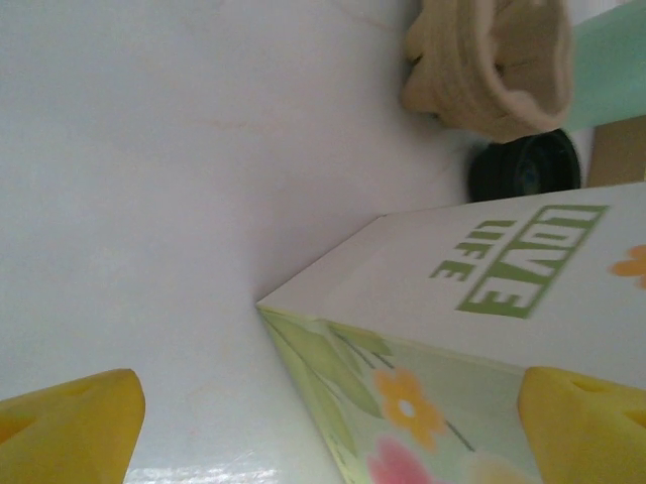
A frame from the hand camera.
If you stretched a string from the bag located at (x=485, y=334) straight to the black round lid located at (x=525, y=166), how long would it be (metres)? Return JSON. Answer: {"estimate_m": 0.245}
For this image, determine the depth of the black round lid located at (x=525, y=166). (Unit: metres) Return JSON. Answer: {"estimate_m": 0.314}
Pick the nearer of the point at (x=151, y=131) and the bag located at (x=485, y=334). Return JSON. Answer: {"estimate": "bag located at (x=485, y=334)"}
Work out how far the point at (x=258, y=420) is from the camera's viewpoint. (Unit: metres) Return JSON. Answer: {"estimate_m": 0.215}
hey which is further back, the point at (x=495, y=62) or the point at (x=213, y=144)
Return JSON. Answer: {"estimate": "point at (x=495, y=62)"}
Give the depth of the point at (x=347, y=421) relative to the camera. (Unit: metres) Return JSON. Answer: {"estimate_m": 0.195}
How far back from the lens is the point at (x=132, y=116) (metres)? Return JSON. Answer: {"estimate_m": 0.183}
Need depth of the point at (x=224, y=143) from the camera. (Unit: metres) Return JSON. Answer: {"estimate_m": 0.208}
